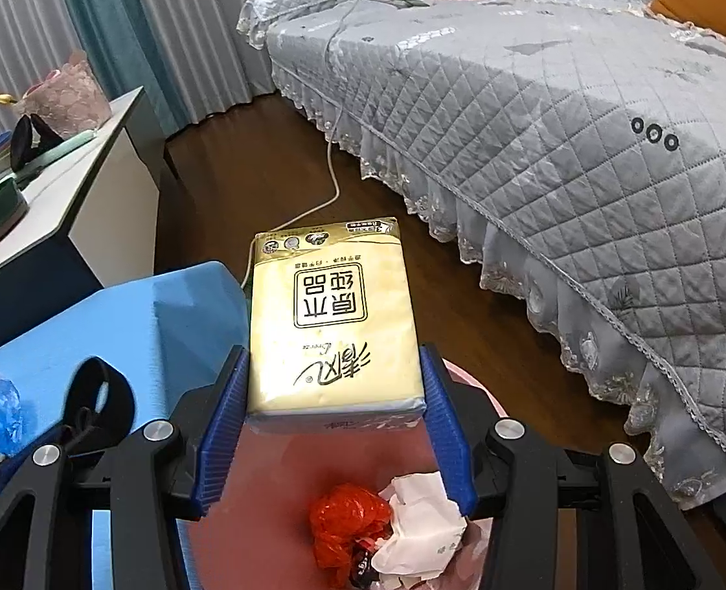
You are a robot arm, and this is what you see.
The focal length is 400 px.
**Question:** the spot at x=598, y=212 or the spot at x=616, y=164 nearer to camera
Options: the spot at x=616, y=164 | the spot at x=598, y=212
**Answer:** the spot at x=616, y=164

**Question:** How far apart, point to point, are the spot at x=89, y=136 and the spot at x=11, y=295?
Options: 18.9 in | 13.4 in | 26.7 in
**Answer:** 18.9 in

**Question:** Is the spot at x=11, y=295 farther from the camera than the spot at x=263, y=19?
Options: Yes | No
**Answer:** No

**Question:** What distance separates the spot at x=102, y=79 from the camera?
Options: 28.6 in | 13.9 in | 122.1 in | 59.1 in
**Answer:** 59.1 in

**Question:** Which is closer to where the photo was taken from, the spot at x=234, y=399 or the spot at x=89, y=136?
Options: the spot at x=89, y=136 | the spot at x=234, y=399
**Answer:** the spot at x=234, y=399

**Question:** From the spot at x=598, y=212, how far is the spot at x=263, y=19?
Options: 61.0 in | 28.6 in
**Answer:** 61.0 in

